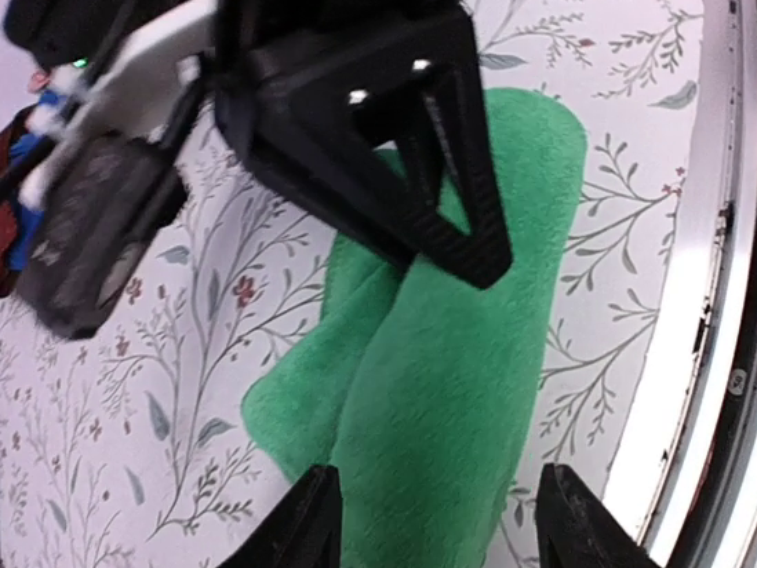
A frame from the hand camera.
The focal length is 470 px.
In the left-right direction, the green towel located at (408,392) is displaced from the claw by 0.3 inches left.
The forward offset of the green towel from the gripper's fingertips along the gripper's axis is 1.2 inches.
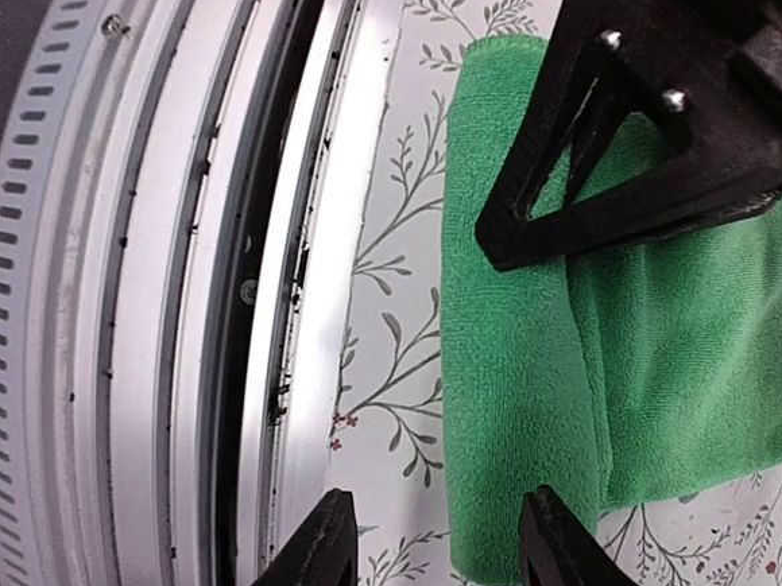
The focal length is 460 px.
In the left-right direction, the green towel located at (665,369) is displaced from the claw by 3.1 inches right.
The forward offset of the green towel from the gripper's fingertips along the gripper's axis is 2.1 inches.
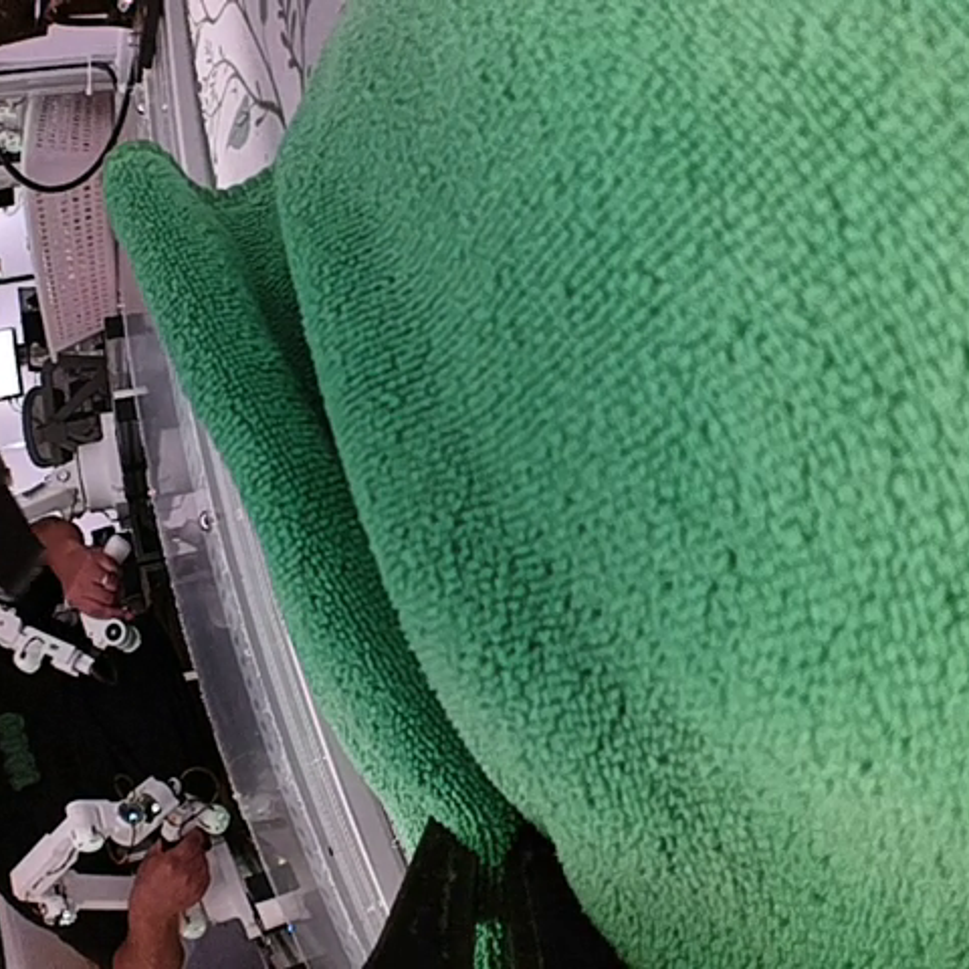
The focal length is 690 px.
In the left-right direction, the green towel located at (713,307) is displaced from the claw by 0.5 inches right.
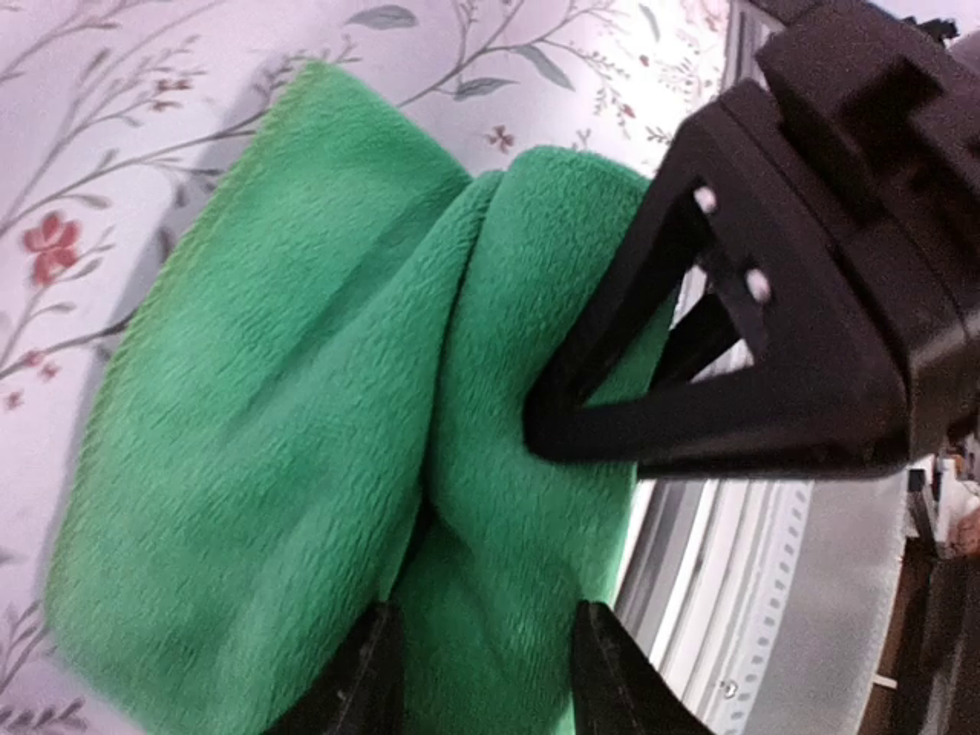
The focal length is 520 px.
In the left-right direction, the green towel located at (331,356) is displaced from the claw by 1.3 inches left.
